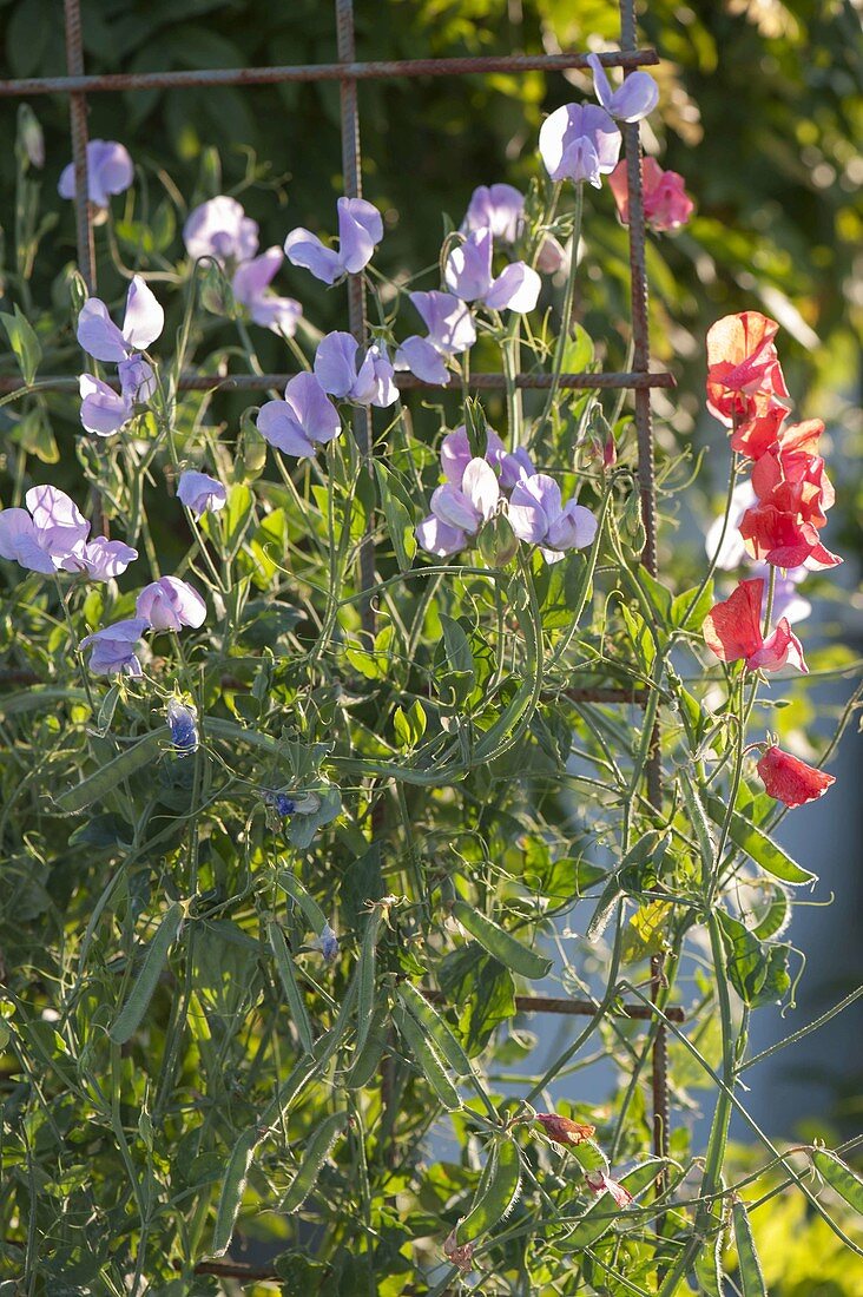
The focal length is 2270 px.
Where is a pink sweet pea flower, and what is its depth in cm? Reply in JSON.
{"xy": [748, 634], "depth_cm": 99.1}
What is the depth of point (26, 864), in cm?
114.4
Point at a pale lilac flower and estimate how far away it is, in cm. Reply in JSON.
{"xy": [460, 509], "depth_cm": 98.0}
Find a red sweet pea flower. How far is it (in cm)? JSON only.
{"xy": [744, 368], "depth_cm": 102.2}
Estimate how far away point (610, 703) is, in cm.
117.3
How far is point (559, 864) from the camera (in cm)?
109.0
